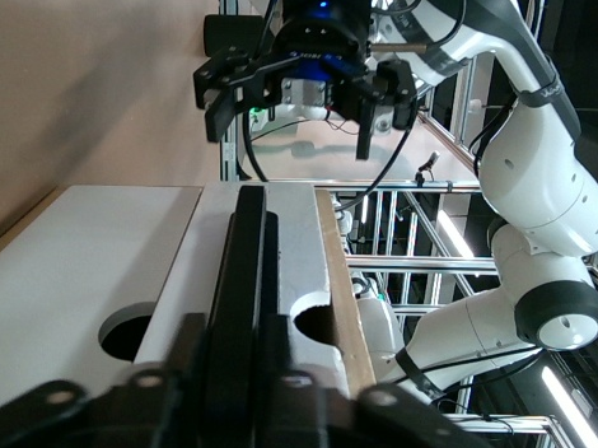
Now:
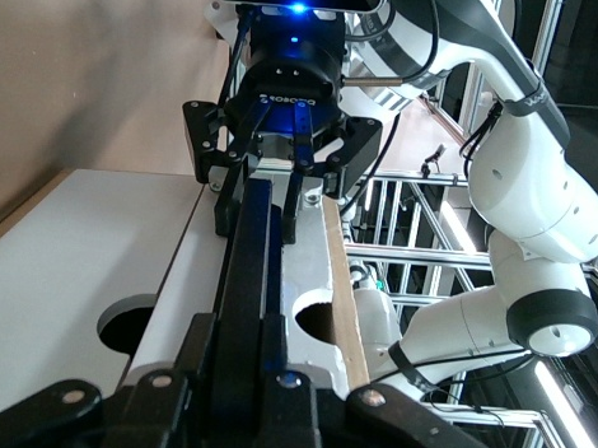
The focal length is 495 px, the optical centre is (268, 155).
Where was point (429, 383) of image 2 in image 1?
[437, 389]
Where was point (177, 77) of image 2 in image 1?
[168, 94]
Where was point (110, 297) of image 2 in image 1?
[110, 307]
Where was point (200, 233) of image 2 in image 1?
[197, 241]
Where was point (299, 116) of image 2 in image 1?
moved
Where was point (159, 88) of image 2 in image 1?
[151, 105]
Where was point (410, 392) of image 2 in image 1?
[418, 396]
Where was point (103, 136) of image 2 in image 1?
[97, 154]
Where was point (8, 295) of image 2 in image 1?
[8, 310]
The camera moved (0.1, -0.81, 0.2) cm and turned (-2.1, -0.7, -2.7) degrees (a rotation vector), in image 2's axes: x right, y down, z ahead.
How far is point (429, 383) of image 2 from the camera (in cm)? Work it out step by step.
Match in image 1: (437, 389)
Lens distortion: small
Without the rotation = (437, 389) rotated by (2.1, 0.7, 2.7) degrees = (430, 376)
Parallax in y = 376 - 383 = -7 px, too small to triangulate
Estimated depth ~ 73.2 cm
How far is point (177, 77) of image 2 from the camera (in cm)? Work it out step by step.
Match in image 1: (168, 94)
Lens distortion: small
Without the rotation = (168, 94) rotated by (2.1, 0.7, 2.7) degrees = (177, 71)
Parallax in y = 71 - 77 = -6 px, too small to triangulate
Estimated depth ~ 76.6 cm
